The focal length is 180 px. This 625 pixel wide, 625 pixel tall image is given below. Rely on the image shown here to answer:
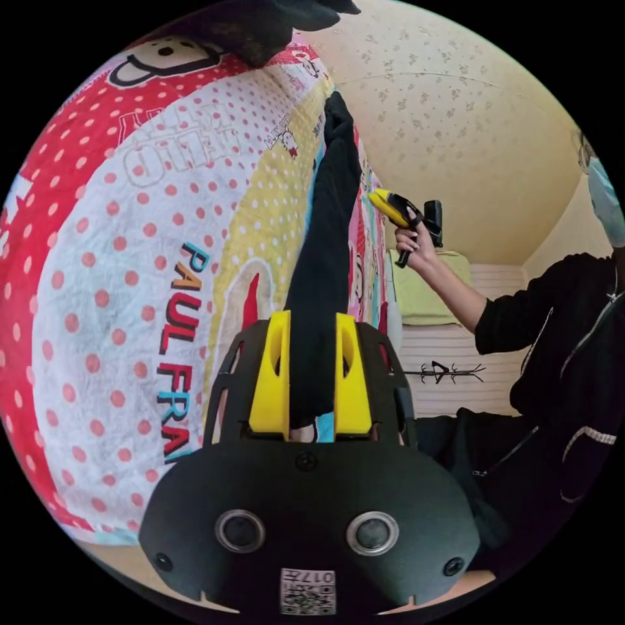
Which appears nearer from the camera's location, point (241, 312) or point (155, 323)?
point (155, 323)

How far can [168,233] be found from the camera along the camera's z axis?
0.256 feet

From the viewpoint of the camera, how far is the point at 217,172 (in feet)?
0.329

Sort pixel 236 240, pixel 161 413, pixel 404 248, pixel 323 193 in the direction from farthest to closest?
pixel 404 248 > pixel 323 193 > pixel 236 240 > pixel 161 413

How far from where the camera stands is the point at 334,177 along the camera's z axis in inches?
11.36

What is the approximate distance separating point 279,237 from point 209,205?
0.084 meters

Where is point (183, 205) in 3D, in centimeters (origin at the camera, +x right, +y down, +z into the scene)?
(-8.2, -7.2, 8.3)

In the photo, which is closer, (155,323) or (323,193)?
(155,323)

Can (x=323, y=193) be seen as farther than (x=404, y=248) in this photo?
No

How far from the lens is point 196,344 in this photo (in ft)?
0.319

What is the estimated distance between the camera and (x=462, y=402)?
1.476 meters

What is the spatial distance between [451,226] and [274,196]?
1848 millimetres

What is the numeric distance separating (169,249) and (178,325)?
0.044m

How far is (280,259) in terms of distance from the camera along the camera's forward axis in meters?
0.179

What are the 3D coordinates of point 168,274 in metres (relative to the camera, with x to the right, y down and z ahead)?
(-0.082, -0.026, 0.081)

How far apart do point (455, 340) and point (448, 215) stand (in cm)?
129.1

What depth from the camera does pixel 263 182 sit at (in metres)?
0.147

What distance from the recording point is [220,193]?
0.107m

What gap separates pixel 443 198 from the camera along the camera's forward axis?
1.022 meters

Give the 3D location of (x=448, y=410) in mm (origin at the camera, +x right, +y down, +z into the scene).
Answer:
(1461, 975, 1522)

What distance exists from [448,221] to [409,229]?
1460 mm

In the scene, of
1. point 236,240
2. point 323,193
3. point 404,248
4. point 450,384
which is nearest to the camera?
point 236,240

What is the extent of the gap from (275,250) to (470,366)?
7.506ft
